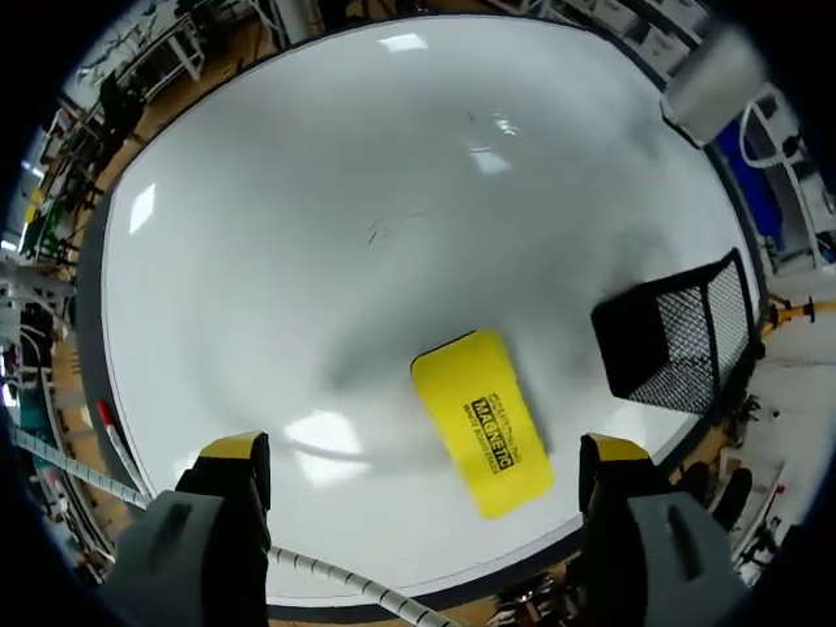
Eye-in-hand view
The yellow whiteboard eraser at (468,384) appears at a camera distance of 13.9 cm.
